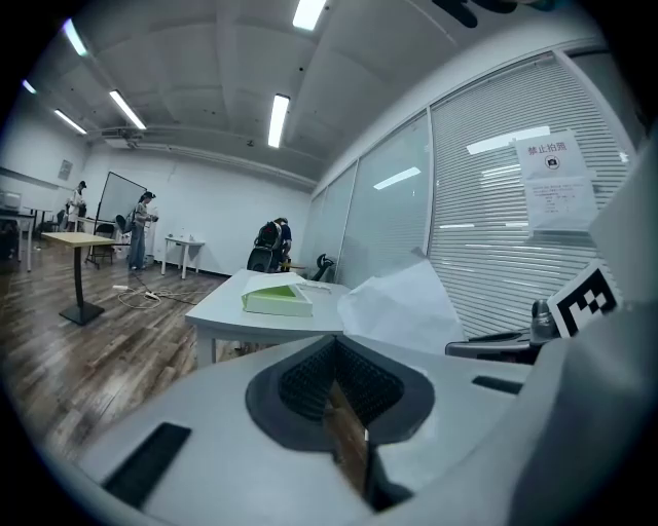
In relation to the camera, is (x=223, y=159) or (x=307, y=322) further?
(x=223, y=159)

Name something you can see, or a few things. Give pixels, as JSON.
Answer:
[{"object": "sheet", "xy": [402, 306]}]

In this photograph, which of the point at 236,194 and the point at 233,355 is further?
the point at 236,194

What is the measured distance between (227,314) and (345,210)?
1.779 m

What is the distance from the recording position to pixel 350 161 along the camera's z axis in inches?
80.35

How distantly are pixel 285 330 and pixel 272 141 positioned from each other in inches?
123.27

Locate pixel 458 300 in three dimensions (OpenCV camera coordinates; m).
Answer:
(0.626, 0.203, 0.637)

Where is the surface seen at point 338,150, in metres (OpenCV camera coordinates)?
(0.131, -2.164, 2.701)

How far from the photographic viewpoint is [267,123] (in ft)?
8.656

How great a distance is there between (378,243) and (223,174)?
13.414 feet

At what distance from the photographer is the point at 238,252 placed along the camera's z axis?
11.154 ft

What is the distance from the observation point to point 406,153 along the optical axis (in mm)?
1084

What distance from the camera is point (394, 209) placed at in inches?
45.22

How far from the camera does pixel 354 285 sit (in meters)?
1.468

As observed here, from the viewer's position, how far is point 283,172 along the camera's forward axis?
3.212 m

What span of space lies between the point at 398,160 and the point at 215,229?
3878mm

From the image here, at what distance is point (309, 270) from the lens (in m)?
2.780

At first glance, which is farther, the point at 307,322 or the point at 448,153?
the point at 448,153
